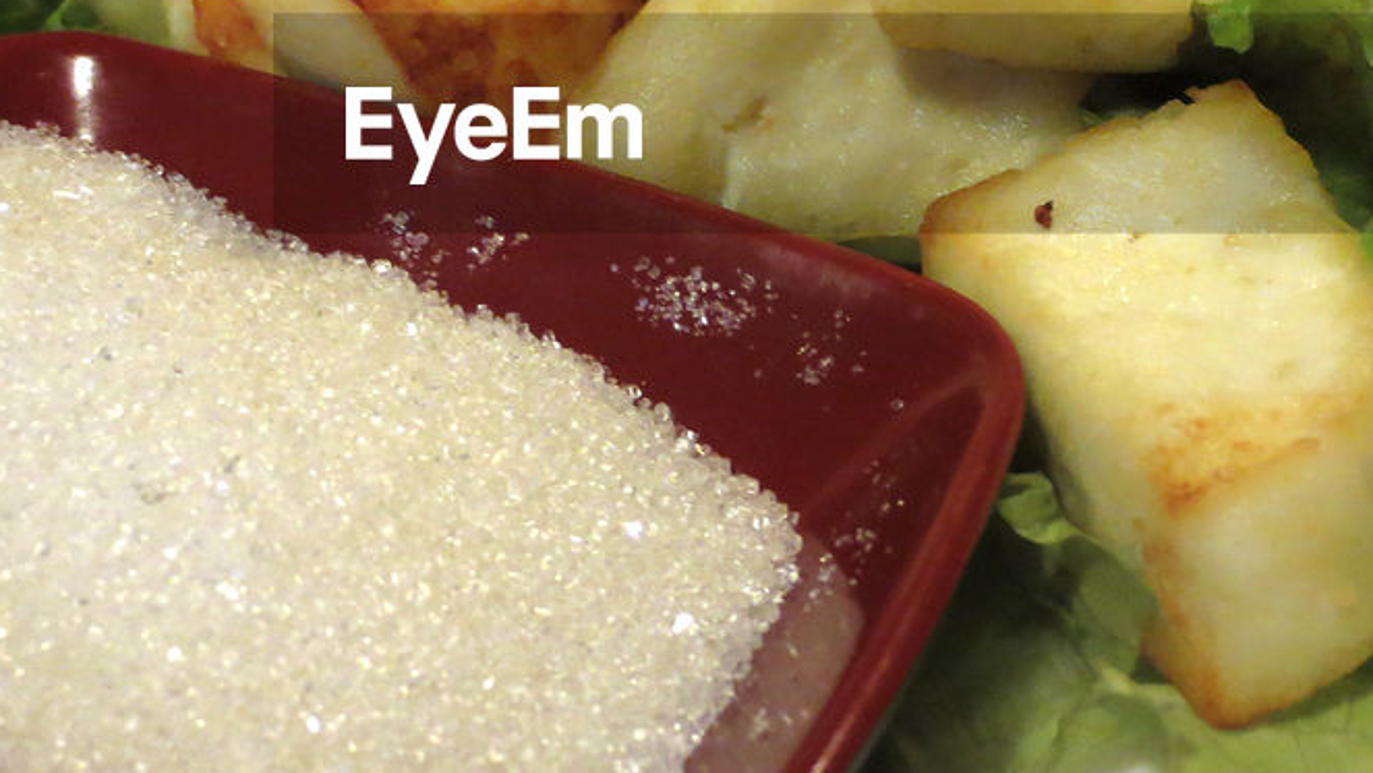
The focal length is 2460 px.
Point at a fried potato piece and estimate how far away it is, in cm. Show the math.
Location: (1218, 390)
Edges: (1090, 131), (1355, 662)
Apparent size = sqrt((1355 - 1090)^2 + (662 - 131)^2) = 593 px
Physical size: about 3.8 cm
Depth = focal length * physical size / apparent size = 2460 * 3.8 / 593 = 15.8 cm
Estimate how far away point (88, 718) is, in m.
0.144
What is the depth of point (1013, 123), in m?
0.180
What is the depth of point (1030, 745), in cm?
15.6
